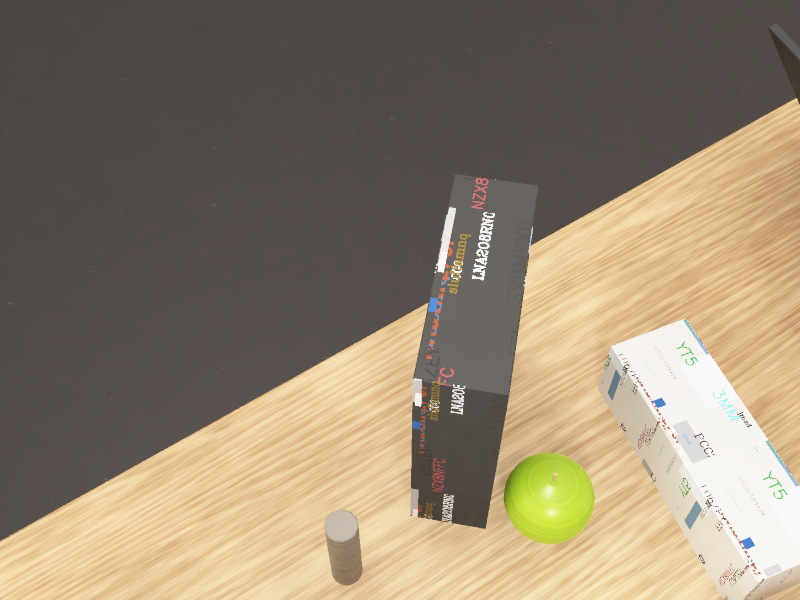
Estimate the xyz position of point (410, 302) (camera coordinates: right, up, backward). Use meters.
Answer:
(0.018, -0.004, -1.738)

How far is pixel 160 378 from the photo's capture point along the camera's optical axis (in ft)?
5.432

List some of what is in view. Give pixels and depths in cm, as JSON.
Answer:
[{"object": "cylinder", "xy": [344, 546], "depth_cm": 69.1}]

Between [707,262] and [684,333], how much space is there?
148mm

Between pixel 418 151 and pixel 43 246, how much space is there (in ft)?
2.296

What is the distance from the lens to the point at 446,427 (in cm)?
65.6

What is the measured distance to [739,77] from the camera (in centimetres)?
204.2

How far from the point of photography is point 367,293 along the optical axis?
1749 millimetres

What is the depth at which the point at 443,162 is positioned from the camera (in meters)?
1.916

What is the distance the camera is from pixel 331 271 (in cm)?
177.5

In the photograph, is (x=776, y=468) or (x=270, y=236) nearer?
(x=776, y=468)

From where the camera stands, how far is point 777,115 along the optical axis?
102.5 centimetres

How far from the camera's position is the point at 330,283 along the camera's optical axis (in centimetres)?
176.1

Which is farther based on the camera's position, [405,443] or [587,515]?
[405,443]

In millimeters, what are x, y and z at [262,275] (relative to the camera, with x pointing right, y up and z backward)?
(-237, 42, -1771)

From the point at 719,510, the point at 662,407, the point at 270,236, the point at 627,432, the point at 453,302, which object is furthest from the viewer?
the point at 270,236

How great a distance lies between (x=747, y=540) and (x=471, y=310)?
10.19 inches

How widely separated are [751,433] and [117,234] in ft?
4.365
